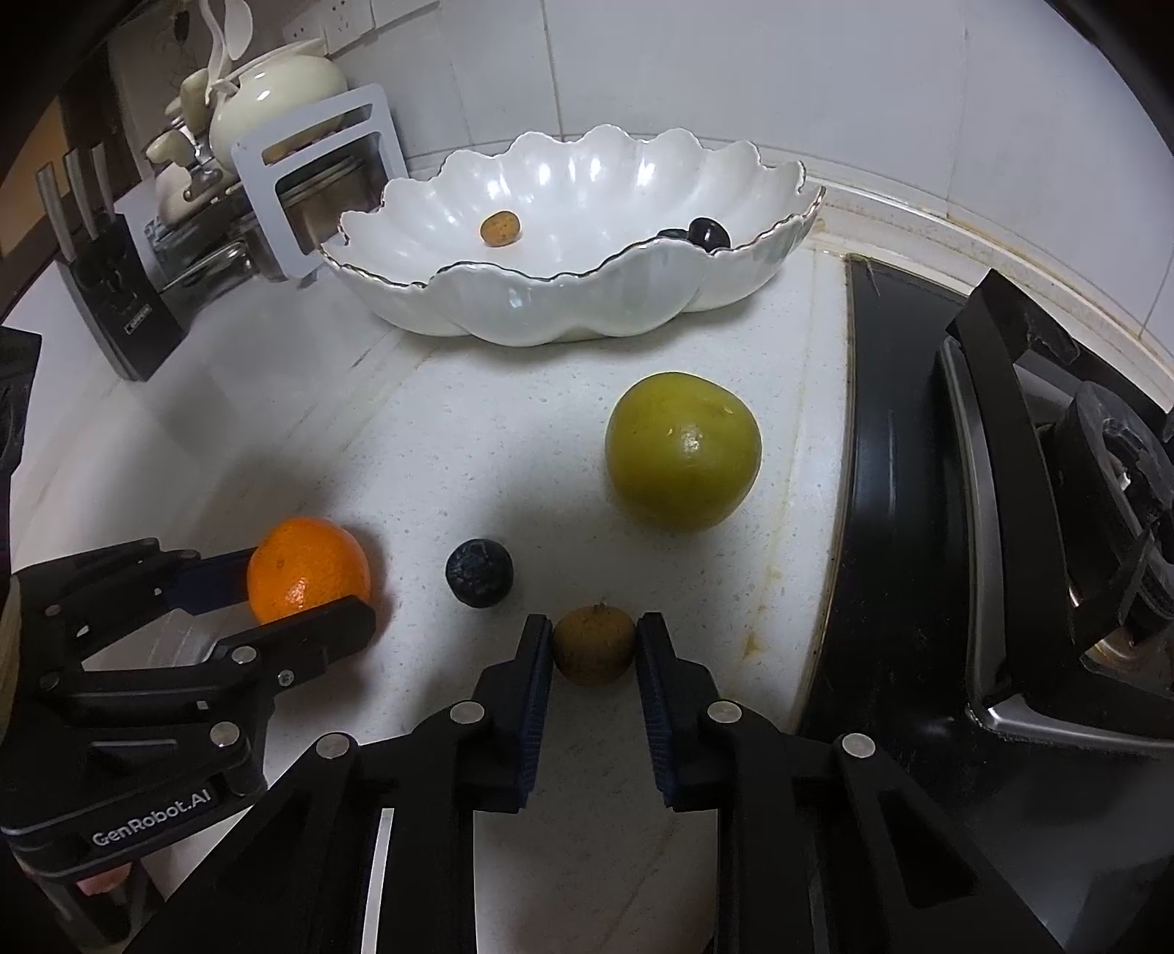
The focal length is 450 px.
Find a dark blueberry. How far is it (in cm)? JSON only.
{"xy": [479, 573], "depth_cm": 13.3}
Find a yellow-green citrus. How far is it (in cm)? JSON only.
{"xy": [683, 452], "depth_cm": 11.7}
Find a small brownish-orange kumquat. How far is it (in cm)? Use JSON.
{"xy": [595, 644], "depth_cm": 10.9}
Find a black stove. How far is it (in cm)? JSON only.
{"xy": [954, 514], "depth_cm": 13.3}
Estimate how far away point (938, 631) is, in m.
0.111
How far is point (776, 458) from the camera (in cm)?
16.1
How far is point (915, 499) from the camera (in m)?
0.139
